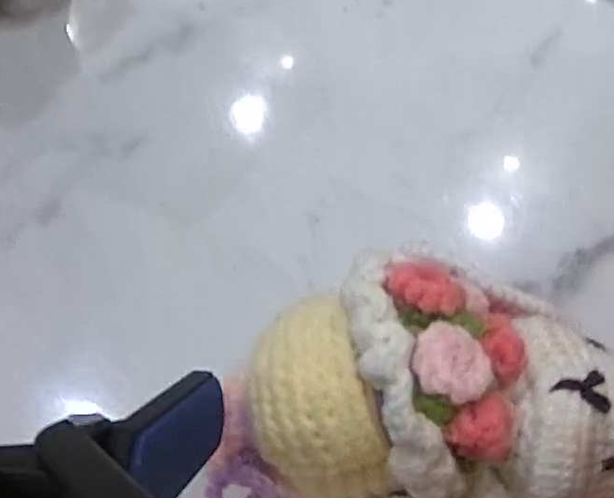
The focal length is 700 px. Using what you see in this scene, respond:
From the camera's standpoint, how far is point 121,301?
0.234 metres

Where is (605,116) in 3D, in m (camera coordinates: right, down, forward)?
(0.118, -0.053, 0.260)

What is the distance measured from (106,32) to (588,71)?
0.672 ft

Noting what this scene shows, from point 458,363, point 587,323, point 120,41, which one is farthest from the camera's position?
point 120,41

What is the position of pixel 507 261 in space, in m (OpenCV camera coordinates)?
(0.069, 0.004, 0.237)

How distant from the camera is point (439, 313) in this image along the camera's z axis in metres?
0.148

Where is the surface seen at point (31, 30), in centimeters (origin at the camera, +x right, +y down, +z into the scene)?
(-12.5, -9.4, 28.5)

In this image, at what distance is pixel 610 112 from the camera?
0.262 metres

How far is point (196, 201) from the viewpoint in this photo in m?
0.249

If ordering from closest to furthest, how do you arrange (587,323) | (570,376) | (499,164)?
1. (570,376)
2. (587,323)
3. (499,164)

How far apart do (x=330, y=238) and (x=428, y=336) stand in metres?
0.101

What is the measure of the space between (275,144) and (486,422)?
0.481 feet

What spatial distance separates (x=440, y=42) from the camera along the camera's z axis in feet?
0.907

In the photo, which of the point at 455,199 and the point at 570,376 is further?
the point at 455,199

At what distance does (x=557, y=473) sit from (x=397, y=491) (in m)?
0.039

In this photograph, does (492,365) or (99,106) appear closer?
(492,365)

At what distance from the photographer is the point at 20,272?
0.239 m

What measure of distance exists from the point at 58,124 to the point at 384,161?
0.129m

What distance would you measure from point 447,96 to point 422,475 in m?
0.167

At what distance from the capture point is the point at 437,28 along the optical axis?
28.0 cm

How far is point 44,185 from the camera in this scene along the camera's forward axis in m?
0.253

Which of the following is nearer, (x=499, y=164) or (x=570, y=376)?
(x=570, y=376)

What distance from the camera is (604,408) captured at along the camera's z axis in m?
0.162
